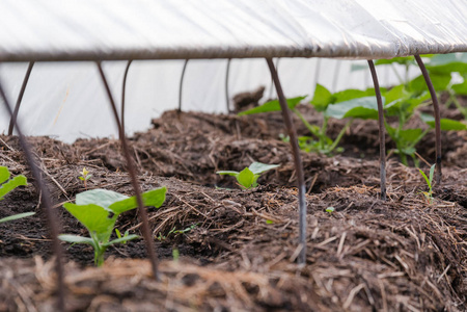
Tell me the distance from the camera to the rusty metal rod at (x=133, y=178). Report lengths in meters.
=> 0.688 meters
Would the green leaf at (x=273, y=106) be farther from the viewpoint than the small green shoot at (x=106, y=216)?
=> yes
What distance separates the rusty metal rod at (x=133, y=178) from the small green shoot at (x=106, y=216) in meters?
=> 0.094 meters
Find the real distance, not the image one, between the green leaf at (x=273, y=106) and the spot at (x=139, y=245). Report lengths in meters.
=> 0.491 meters
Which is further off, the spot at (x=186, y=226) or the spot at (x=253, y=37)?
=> the spot at (x=186, y=226)
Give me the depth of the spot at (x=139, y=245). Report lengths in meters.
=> 0.850 meters
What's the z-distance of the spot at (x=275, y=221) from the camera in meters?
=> 0.794 meters
